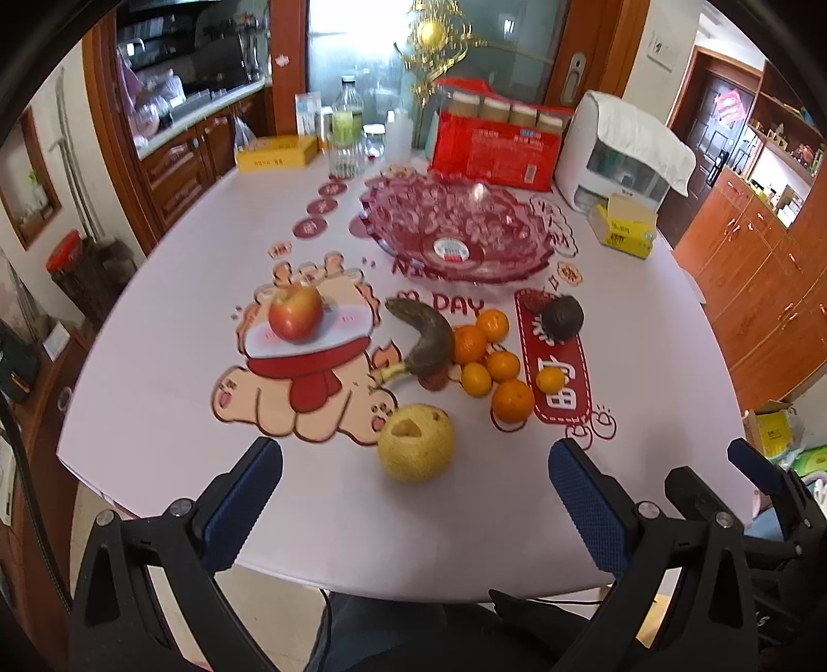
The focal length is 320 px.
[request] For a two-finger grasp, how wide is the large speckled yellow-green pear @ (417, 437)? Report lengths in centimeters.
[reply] Around 6.4 cm, I'd say.
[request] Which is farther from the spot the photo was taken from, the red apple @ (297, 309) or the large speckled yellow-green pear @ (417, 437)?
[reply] The red apple is the more distant one.
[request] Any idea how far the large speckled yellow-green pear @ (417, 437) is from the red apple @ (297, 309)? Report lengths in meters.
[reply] I'd say 0.181 m.
